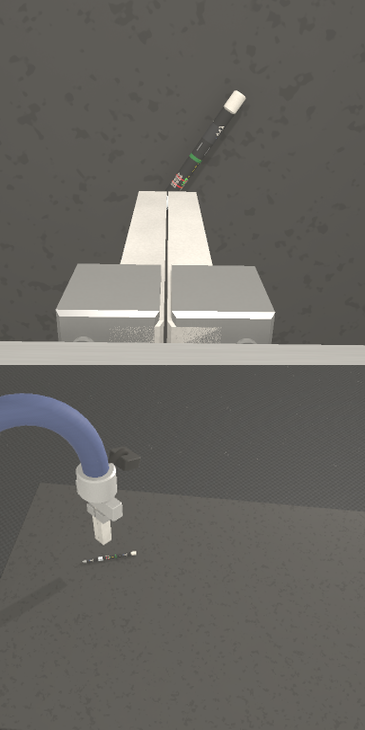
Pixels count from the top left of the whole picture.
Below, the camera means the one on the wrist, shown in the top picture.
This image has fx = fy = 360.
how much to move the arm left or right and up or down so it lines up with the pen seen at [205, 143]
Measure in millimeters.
22 millimetres right, 25 millimetres up
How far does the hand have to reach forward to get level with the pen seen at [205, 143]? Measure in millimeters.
approx. 48 millimetres
